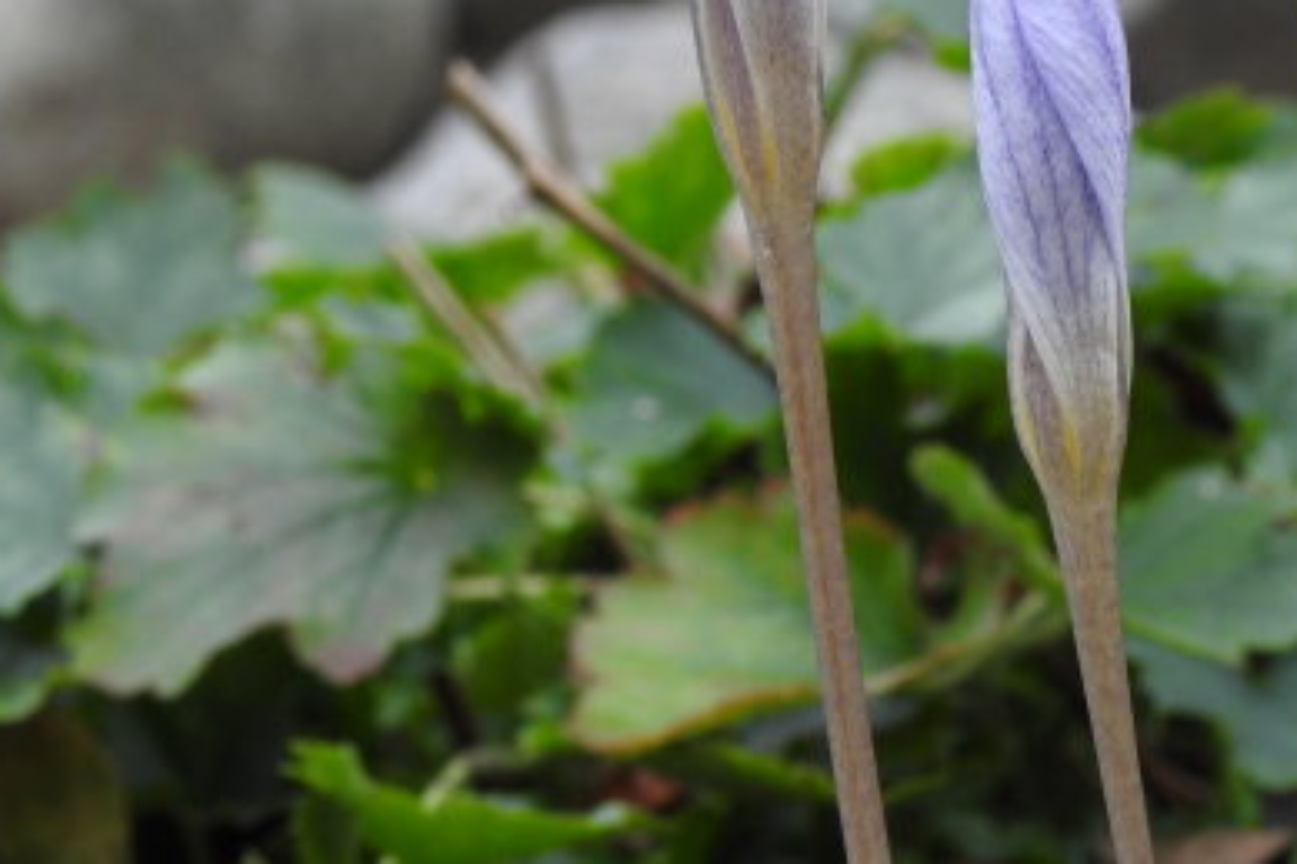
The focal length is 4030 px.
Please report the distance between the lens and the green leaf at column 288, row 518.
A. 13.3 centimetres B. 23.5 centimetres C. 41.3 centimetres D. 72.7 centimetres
C

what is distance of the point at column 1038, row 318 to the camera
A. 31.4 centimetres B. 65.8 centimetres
A

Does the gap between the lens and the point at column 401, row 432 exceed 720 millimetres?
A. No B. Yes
A

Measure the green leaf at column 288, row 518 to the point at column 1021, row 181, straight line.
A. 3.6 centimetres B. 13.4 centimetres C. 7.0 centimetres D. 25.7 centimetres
B

